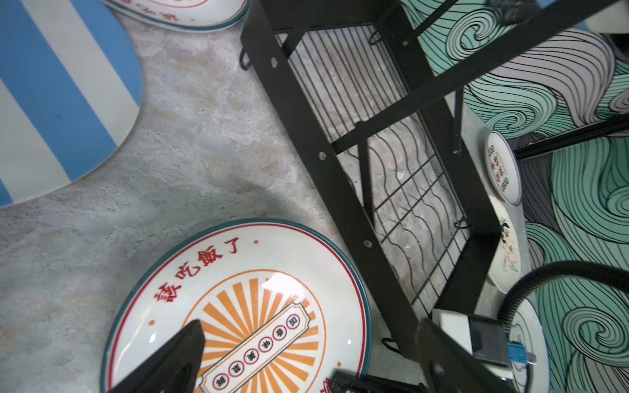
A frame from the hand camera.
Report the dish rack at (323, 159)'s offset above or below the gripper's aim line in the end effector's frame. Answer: Up 2.4 cm.
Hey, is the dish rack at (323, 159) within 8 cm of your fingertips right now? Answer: No.
